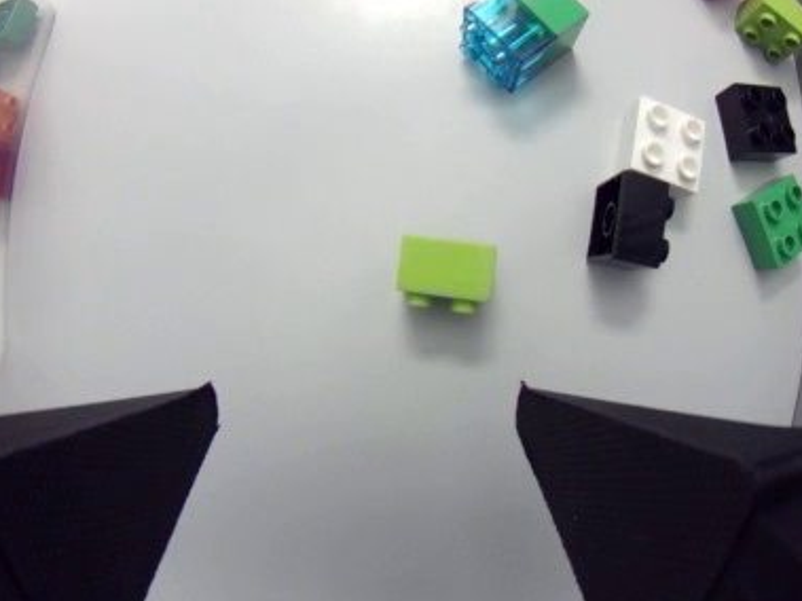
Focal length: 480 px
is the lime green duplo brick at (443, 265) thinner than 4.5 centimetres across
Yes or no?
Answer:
yes
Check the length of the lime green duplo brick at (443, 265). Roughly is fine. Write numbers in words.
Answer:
three centimetres
